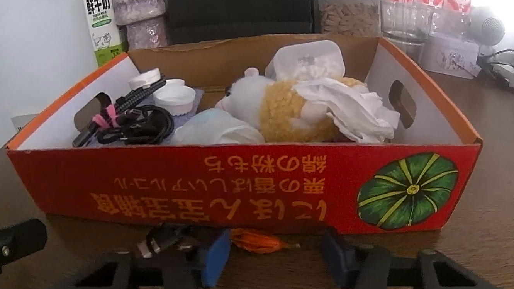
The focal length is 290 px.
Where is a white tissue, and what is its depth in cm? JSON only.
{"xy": [360, 114], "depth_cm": 18.0}
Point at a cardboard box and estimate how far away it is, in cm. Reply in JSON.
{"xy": [405, 185], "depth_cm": 14.2}
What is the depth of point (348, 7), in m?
0.400
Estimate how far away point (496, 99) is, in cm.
33.6
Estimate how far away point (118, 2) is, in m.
0.423
